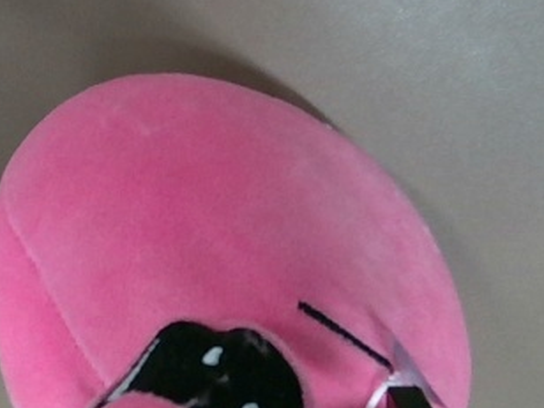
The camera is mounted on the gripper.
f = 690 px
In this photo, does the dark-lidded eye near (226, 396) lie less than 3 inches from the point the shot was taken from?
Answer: no
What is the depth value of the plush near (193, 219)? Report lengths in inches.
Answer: ~6.9 inches
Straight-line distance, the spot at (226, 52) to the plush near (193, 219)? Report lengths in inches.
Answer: ~4.6 inches
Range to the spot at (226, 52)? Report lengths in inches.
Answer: ~10.7 inches
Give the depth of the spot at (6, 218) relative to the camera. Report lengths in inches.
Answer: ~7.8 inches
